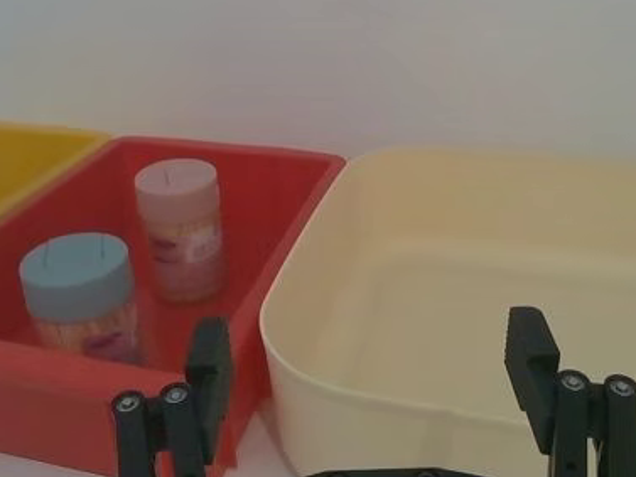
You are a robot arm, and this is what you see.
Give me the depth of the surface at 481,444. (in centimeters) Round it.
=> ~23 cm
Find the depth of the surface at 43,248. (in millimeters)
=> ~331 mm
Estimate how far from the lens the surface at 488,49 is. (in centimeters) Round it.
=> ~48 cm
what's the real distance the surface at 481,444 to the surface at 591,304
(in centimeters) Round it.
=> ~23 cm
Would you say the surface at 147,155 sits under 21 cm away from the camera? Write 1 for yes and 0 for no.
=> 0
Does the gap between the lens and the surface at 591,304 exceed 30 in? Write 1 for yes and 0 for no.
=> 0
